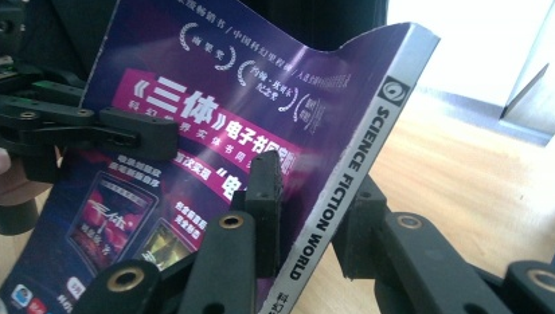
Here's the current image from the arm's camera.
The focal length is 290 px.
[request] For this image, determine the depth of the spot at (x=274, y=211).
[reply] 7.3 centimetres.
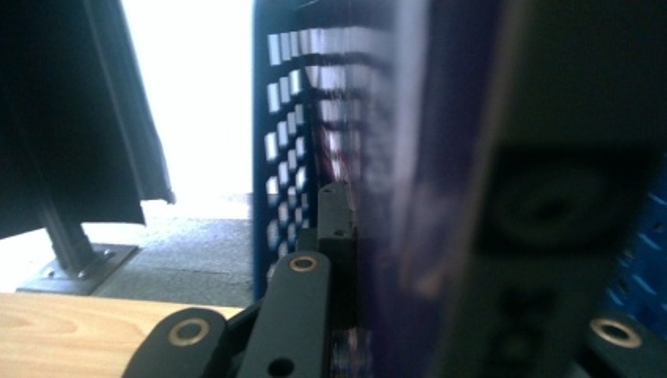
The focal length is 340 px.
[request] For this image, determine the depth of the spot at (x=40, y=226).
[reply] 126.7 centimetres.
